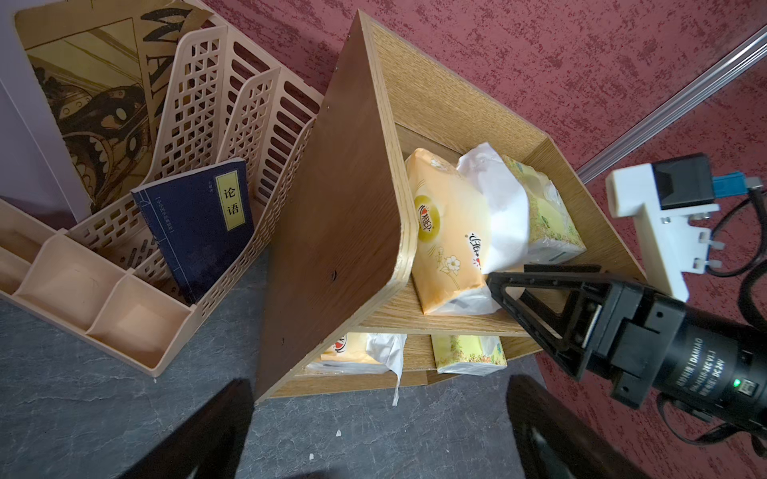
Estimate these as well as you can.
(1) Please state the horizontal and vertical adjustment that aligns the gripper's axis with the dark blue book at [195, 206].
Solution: 9.7 inches to the left, 1.6 inches down.
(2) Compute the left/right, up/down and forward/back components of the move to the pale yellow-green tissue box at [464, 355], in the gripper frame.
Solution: 4.2 inches to the right, 7.4 inches down, 7.0 inches forward.
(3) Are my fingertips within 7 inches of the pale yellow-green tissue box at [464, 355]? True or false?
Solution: False.
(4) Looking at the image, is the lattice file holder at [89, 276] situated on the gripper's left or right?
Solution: Left.
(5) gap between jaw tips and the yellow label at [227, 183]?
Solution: ~15.0 inches.
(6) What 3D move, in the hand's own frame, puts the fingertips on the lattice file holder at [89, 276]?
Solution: 14.7 inches to the left, 4.3 inches down, 8.8 inches forward.
